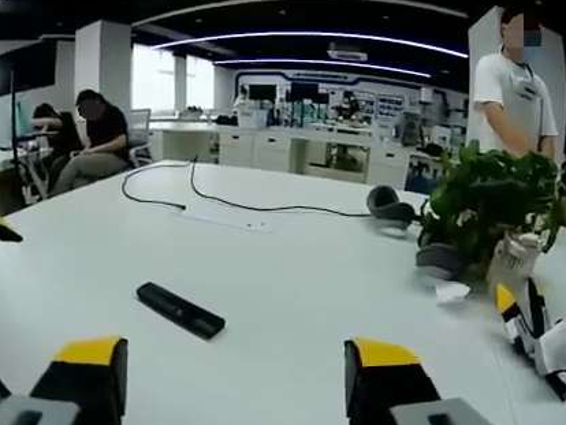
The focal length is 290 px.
### Give the depth of the point at x=360, y=250 relative to the camera. Roughly is fine.
24 inches

### How far is the point at x=380, y=197 from me, looking through this camera? Roughly is fine.
31 inches

### Does the point at x=200, y=250 fall at a range of less than 30 inches from the camera?
yes

